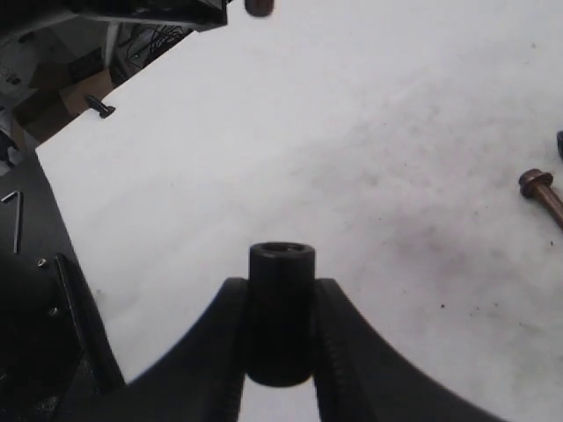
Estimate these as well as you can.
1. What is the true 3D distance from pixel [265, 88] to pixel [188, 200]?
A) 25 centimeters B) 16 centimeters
B
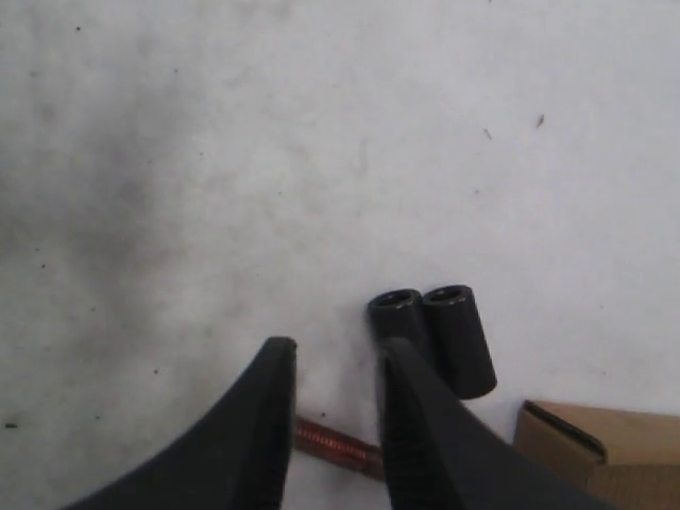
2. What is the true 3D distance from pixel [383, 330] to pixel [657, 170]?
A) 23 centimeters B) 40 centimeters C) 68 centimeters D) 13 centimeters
D
